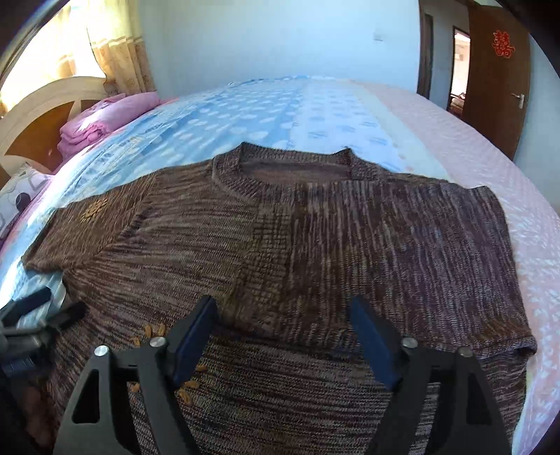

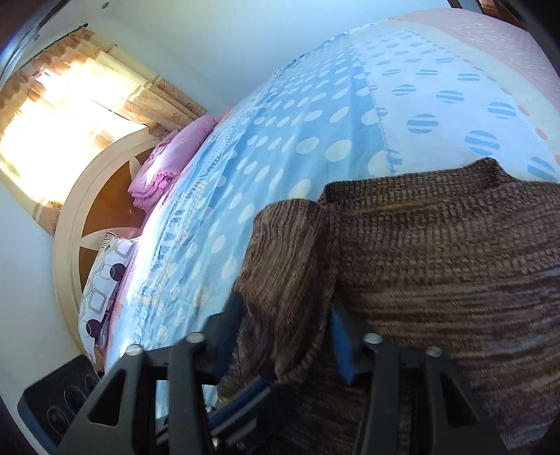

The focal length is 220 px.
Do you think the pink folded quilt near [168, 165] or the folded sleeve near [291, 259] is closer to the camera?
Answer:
the folded sleeve
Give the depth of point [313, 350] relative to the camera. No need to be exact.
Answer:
~98 millimeters
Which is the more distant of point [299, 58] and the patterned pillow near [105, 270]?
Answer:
point [299, 58]
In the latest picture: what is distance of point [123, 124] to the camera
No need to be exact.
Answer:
~970 millimeters
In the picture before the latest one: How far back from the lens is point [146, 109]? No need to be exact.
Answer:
~846 millimeters
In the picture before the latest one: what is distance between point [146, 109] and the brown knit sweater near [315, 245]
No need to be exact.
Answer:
~1274 millimeters
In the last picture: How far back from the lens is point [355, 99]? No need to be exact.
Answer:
~218 millimeters
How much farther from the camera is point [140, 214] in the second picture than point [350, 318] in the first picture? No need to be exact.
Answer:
1003 millimeters
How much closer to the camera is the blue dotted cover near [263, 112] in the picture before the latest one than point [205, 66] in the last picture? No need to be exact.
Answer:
1113 millimeters
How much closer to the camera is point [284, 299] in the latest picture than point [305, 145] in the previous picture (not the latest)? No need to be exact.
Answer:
144 millimeters
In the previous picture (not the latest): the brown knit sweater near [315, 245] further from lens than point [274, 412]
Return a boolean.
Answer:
true
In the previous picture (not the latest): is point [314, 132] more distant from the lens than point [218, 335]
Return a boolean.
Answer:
true
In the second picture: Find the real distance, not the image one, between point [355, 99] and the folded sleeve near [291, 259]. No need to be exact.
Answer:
~232 millimeters
